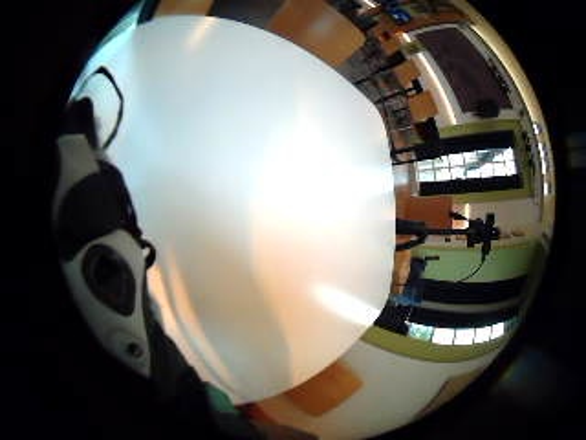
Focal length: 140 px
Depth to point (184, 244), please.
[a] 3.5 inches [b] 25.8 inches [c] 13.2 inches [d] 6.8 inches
a
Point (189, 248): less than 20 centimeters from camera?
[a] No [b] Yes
b
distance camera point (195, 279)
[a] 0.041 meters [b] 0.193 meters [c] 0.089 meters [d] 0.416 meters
c
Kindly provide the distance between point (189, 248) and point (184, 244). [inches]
0.2 inches.
